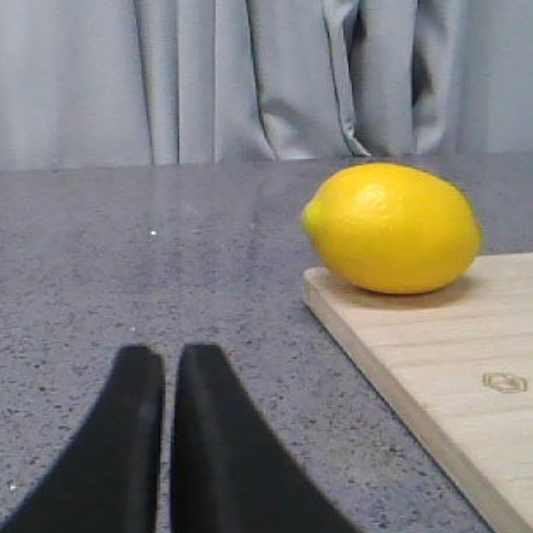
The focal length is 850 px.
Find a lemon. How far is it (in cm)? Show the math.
Position in the image: (390, 226)
Endpoints: (305, 210), (480, 249)
Size in the image = sqrt((480 - 305)**2 + (249 - 210)**2) = 179 px
Actual size ~ 8.6 cm
Depth = focal length * actual size / size in the image = 850 * 8.6 / 179 = 40.8 cm
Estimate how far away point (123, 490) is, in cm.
7.5
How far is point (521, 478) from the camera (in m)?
0.281
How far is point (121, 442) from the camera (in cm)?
8.4
